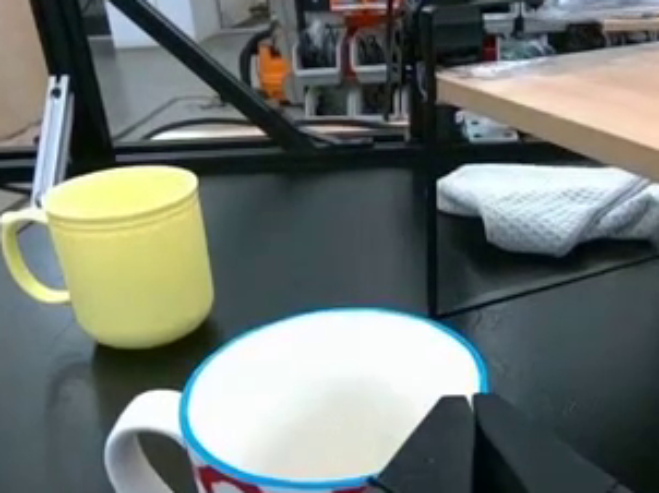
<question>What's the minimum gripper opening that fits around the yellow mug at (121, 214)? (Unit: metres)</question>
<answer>The yellow mug at (121, 214): about 0.122 metres.</answer>
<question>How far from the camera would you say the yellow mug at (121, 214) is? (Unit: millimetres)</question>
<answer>Close to 376 millimetres.</answer>
